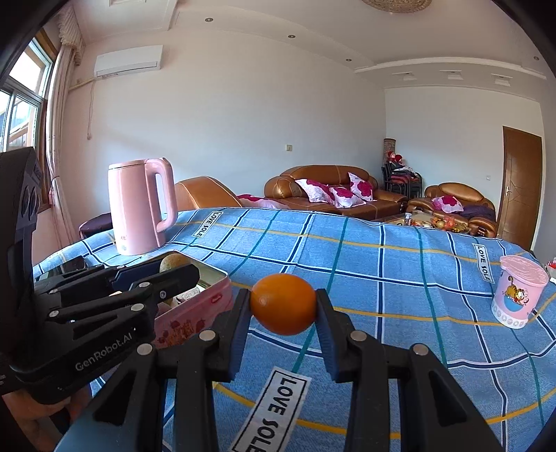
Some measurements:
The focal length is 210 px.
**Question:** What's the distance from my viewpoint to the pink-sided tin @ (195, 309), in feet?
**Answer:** 0.7

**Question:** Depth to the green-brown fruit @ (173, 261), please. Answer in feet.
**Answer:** 0.5

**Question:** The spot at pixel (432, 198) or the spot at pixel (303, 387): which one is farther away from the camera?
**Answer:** spot at pixel (432, 198)

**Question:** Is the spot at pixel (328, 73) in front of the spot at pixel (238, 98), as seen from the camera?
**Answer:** No.

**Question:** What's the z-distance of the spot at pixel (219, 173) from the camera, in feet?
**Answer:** 7.7

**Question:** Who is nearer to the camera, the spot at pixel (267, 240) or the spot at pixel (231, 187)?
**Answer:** spot at pixel (267, 240)

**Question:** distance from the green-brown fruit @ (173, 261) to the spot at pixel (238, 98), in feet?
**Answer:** 8.8

